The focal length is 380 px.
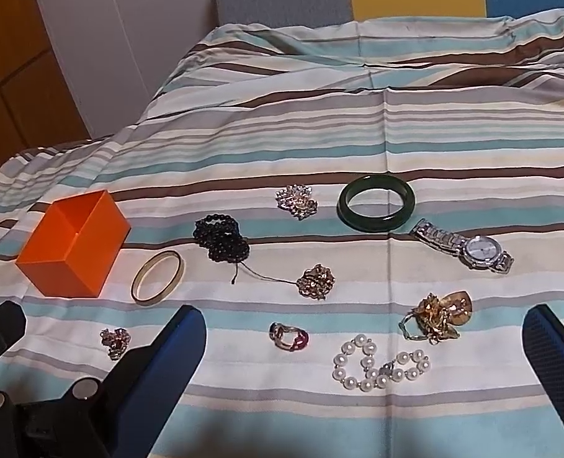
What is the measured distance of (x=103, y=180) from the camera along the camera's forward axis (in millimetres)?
514

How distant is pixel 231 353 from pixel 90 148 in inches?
21.34

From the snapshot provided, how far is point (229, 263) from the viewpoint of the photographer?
337 millimetres

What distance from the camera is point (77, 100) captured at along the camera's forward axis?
157.5 cm

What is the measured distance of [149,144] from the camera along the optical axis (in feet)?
1.793

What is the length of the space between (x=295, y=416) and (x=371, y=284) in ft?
0.388

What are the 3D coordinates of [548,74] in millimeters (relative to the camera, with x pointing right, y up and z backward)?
(365, 219, -407)

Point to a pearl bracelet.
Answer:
(381,364)

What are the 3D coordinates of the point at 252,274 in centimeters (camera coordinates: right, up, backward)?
(-2.6, -3.8, -32.2)

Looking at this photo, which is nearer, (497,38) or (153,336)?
(153,336)

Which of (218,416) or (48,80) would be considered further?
(48,80)

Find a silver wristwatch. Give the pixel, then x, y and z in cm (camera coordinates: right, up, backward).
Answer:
(461,246), at (14.5, -1.6, -28.6)

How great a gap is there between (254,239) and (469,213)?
201 millimetres

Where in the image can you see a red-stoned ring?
[289, 337]

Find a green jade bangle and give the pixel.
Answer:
(377, 203)

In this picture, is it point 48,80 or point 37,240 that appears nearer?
point 37,240

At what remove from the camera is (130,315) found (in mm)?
326

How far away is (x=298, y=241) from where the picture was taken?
34.3 cm

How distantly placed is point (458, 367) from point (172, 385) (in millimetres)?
196

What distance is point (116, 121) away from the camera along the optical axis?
5.373 feet

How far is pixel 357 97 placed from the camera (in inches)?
20.06
